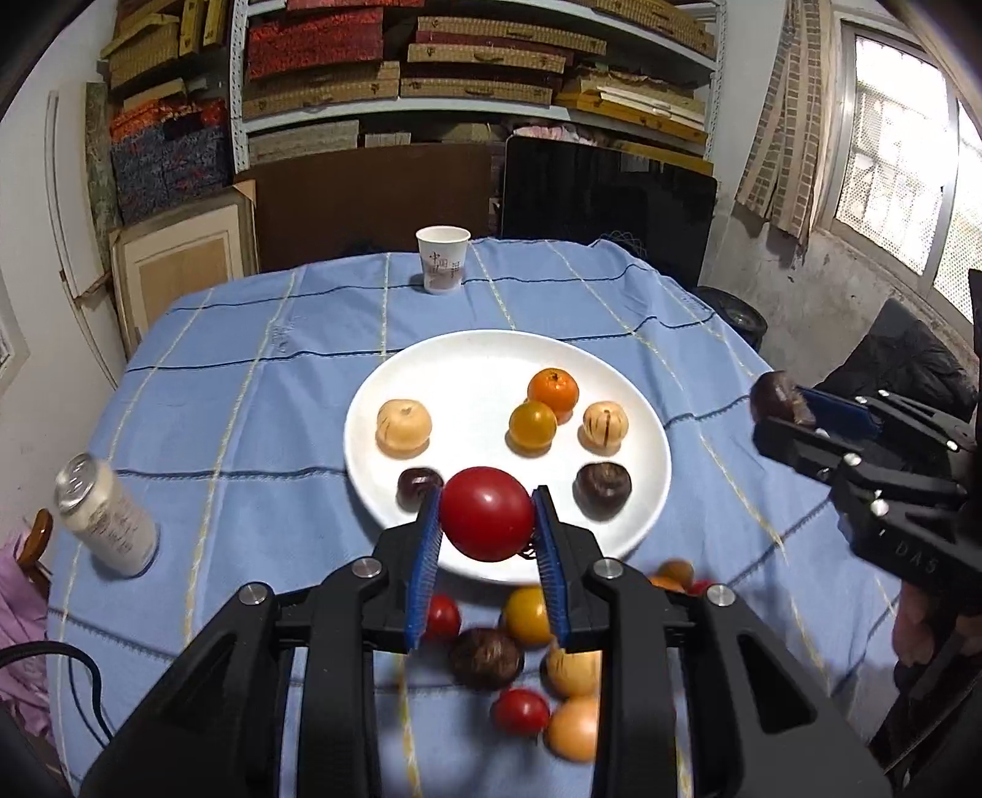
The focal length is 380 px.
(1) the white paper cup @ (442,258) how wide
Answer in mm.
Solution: 62 millimeters
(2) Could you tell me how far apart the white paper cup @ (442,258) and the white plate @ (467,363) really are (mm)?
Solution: 188 millimeters
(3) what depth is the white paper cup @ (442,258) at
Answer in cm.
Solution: 46.9 centimeters
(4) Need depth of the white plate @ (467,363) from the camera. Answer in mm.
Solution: 365 millimeters
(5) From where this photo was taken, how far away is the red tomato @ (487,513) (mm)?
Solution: 101 millimeters
